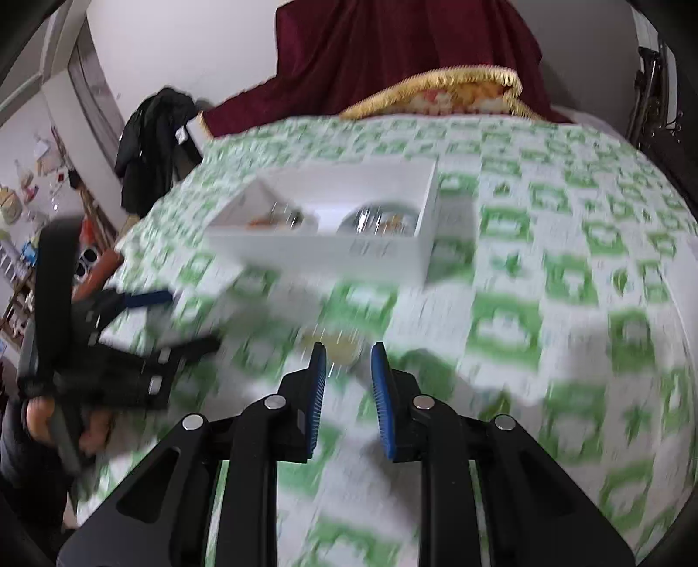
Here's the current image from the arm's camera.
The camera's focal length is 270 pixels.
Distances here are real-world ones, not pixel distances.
distance from pixel (229, 243) to pixel (332, 257) is roughly 9.5 centimetres
distance from pixel (391, 117) to pixel (467, 247) is roughly 34.3 centimetres
distance from pixel (542, 155) to pixel (228, 217) is roughly 36.2 centimetres
In this image, the depth of pixel (332, 257) is roughly 17.0 centimetres.
